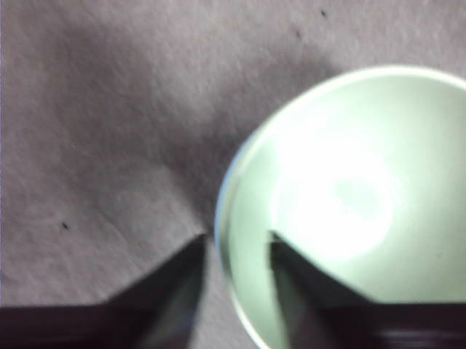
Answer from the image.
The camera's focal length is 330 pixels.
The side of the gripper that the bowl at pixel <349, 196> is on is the right.
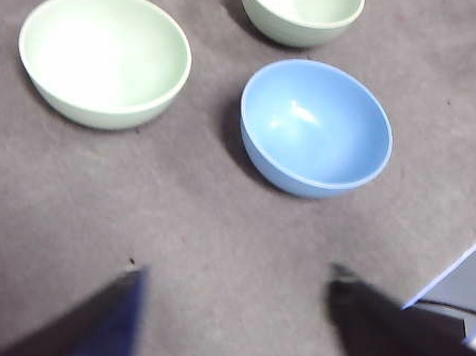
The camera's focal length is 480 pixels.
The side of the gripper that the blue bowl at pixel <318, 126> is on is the right.
